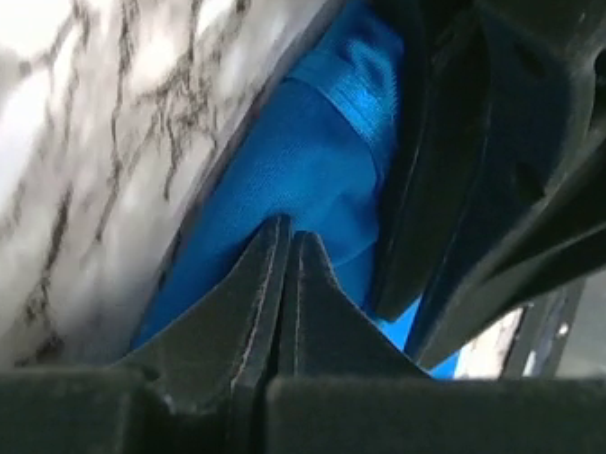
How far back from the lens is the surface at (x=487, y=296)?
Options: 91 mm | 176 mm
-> 176 mm
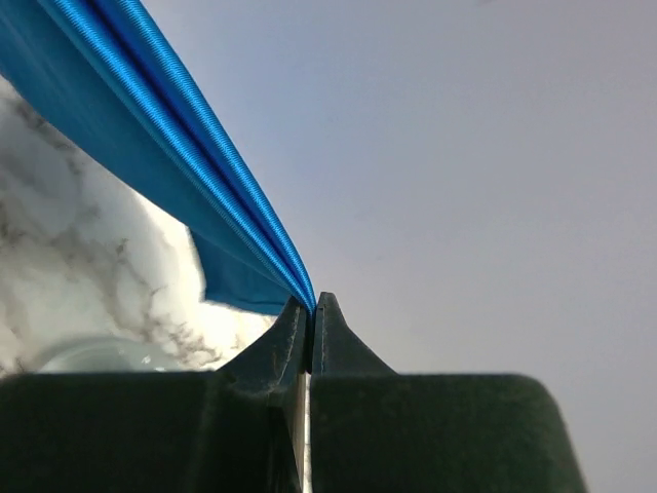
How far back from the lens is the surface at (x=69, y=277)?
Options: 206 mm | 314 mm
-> 314 mm
